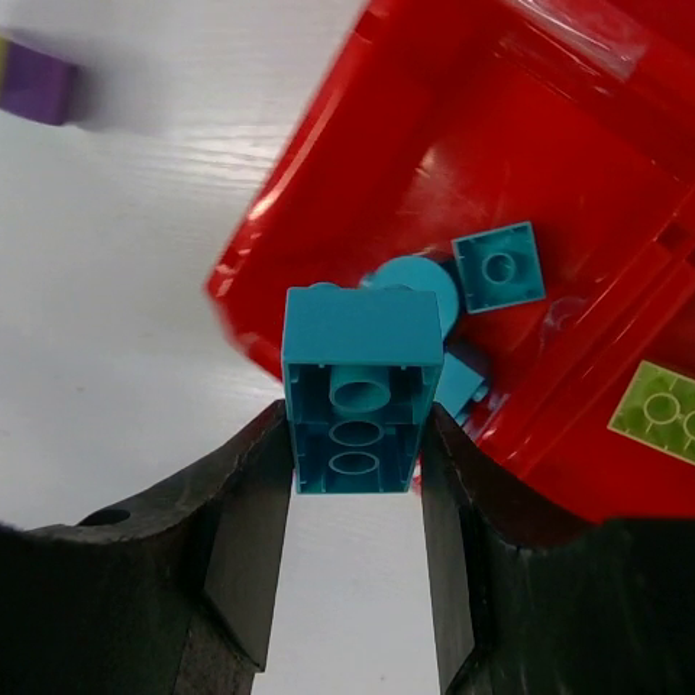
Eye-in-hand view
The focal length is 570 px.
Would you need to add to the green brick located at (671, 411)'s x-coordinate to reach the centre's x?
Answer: No
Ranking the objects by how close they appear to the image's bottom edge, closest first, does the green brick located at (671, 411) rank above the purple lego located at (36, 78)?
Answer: Yes
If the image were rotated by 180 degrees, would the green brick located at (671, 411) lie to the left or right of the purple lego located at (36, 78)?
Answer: Left
